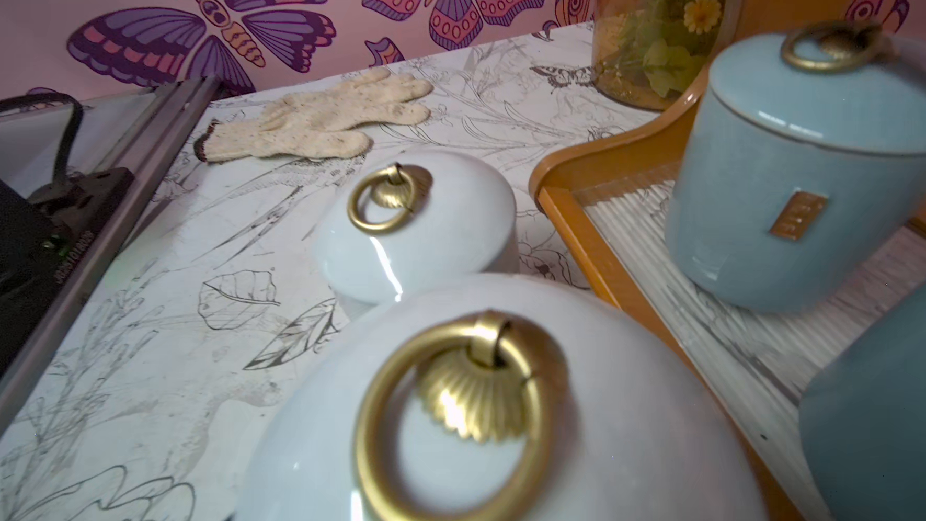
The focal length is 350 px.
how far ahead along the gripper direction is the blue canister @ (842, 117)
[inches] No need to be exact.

2 inches

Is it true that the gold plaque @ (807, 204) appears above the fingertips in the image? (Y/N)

Y

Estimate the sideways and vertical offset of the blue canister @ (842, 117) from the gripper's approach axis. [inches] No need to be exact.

4 inches to the right; 3 inches up

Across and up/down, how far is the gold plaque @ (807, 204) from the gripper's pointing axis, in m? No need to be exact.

0.11 meters to the right; 0.04 meters up

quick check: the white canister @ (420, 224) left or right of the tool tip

left

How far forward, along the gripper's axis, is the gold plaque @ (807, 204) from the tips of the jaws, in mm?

49 millimeters

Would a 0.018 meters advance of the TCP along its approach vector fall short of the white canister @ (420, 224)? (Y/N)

Y

